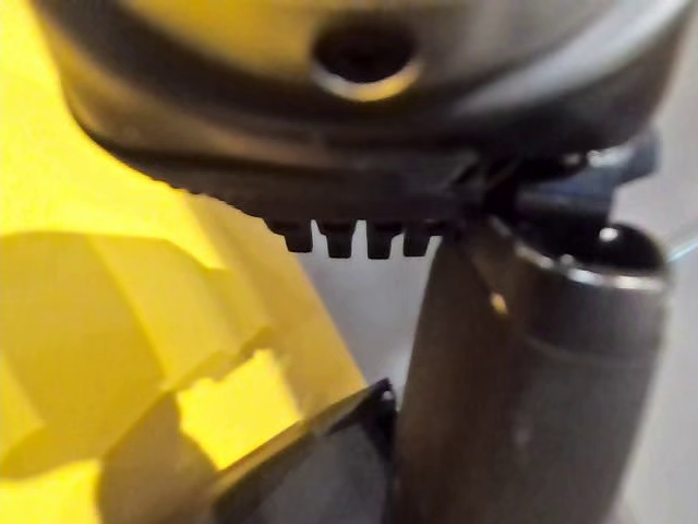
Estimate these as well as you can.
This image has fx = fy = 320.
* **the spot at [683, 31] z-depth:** 37 millimeters
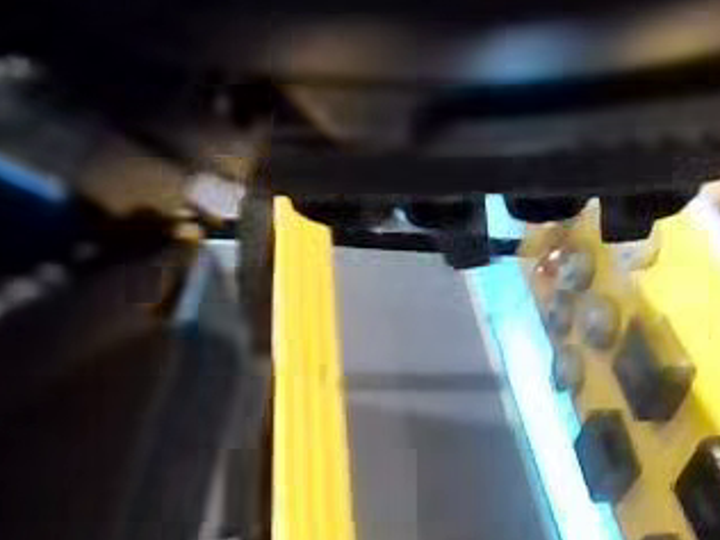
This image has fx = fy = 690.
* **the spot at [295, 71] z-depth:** 59 millimeters
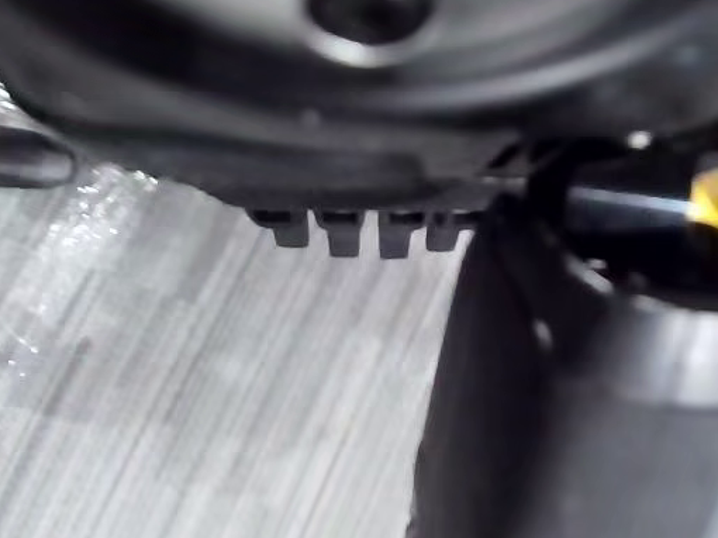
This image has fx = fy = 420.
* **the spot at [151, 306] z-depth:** 606 millimeters
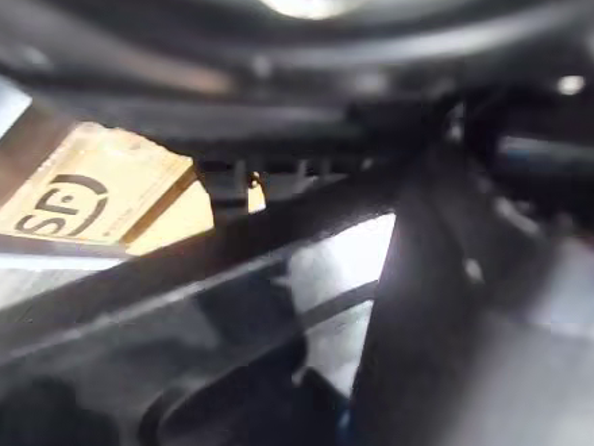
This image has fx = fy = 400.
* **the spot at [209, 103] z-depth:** 53 millimeters
